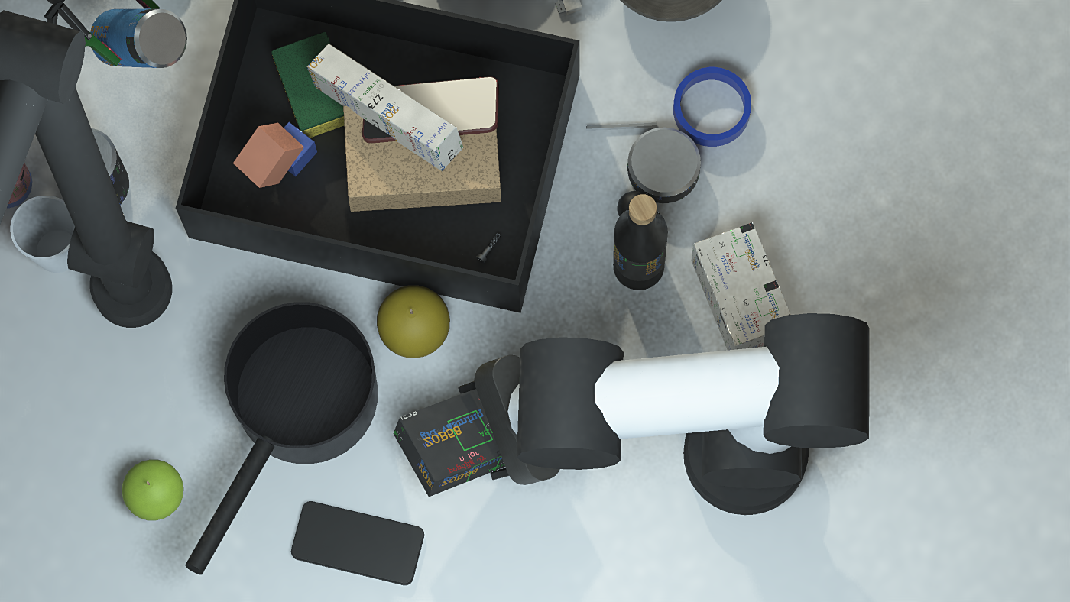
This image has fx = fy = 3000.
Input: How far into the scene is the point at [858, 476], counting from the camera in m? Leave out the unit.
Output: 3.43
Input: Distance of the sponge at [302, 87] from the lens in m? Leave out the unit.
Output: 3.52
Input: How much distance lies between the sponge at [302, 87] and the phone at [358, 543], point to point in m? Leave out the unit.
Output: 0.54
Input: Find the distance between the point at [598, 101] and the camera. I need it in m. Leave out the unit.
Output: 3.55
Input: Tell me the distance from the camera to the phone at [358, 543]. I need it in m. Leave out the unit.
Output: 3.41
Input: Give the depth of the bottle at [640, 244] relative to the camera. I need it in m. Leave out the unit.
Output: 3.34
